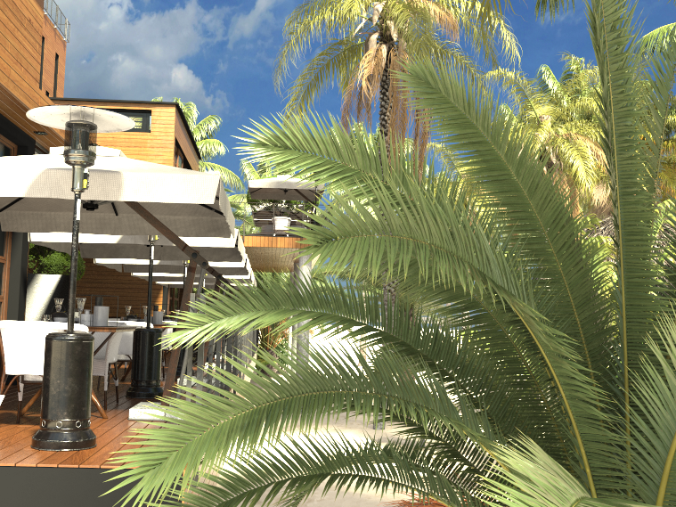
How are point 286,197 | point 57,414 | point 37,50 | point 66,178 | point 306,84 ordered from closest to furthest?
1. point 57,414
2. point 66,178
3. point 37,50
4. point 306,84
5. point 286,197

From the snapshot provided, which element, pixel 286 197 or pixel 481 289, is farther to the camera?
pixel 286 197

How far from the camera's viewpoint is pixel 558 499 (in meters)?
2.71

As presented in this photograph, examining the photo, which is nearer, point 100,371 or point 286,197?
point 100,371

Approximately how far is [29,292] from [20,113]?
3170mm

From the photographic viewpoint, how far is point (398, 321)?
4552mm

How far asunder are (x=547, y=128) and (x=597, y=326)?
53.6ft

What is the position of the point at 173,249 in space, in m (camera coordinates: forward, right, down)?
(11.30, -2.38, -0.05)

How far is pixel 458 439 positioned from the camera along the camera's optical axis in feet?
15.5

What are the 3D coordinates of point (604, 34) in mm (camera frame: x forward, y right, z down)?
(4160, 1378, -1136)

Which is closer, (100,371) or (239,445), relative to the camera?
(239,445)

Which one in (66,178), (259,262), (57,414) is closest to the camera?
(57,414)

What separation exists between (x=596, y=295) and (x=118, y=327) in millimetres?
3665

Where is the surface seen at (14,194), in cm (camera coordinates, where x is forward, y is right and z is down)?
(553, -230, -42)

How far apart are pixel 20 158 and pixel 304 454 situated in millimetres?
3636

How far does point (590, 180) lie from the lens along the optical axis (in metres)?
19.4

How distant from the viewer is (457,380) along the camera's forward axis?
14.5 ft

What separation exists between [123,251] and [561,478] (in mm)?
9253

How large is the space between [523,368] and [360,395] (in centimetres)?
161

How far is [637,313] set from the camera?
387 centimetres

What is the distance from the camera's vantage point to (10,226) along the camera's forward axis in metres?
7.83

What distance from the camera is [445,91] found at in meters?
5.07

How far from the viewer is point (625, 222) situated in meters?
3.71
